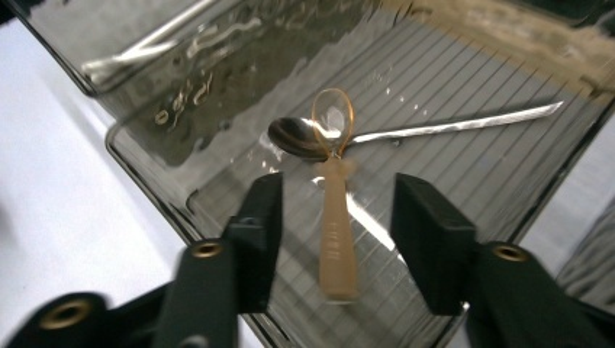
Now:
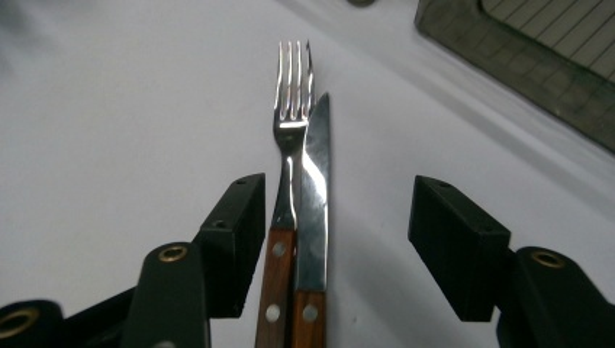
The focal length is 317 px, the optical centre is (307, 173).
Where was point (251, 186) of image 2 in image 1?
on the gripper
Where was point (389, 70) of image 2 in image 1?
out of view
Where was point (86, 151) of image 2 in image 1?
out of view
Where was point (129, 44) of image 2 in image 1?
out of view
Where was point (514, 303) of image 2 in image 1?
on the gripper
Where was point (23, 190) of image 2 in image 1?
out of view
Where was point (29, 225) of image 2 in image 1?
out of view
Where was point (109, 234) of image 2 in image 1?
out of view
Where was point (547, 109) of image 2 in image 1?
out of view
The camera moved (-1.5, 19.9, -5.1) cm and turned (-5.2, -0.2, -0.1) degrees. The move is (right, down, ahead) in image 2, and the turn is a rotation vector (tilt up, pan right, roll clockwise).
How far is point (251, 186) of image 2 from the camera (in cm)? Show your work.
Match in image 1: it moves with the camera, so can't triangulate
Depth by eye ≈ 9.2 cm
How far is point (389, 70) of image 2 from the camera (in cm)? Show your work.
Match in image 1: out of view, so can't triangulate
Depth by eye ≈ 18.5 cm
